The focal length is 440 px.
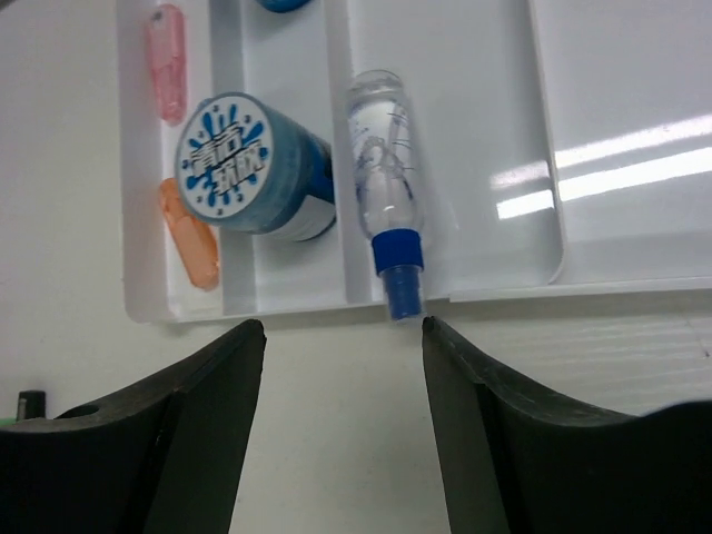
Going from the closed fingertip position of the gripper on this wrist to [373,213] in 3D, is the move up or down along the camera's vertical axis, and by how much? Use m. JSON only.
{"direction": "up", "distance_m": 0.046}

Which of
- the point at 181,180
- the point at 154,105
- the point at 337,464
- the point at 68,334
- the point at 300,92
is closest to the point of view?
the point at 181,180

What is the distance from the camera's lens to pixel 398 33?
0.818ft

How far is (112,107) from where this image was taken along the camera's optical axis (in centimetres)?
35.9

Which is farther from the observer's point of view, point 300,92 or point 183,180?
point 300,92

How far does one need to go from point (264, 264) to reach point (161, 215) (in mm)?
100

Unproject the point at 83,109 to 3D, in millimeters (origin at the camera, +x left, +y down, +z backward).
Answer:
(236, -139, -375)

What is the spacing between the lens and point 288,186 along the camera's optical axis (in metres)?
0.204

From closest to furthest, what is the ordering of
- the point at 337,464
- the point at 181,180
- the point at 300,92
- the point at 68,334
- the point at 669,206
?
the point at 669,206 → the point at 181,180 → the point at 337,464 → the point at 300,92 → the point at 68,334

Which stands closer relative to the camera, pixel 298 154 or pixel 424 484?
pixel 298 154

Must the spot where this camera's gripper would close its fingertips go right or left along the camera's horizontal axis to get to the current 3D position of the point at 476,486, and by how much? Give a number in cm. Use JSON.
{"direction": "right", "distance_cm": 2.8}

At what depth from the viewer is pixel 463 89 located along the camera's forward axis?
231 millimetres

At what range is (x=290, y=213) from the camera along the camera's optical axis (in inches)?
8.52

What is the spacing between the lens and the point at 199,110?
0.699 feet

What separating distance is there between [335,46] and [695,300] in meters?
0.231

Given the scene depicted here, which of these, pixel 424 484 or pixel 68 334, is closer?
pixel 424 484

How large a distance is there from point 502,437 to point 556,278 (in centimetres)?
15.8

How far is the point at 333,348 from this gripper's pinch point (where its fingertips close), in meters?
0.113

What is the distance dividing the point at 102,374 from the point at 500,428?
358mm

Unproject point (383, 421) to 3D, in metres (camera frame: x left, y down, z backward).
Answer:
(-0.014, 0.083, -0.243)

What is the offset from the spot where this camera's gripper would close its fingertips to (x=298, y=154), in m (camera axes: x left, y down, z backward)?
(0.023, -0.074, -0.058)

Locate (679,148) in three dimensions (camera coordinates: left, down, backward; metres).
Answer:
(-0.140, -0.053, -0.190)

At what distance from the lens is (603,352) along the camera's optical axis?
0.656ft

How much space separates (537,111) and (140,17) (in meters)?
0.291

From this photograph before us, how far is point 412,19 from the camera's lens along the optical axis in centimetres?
24.6

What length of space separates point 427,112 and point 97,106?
29.4 centimetres

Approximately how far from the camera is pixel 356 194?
233 mm
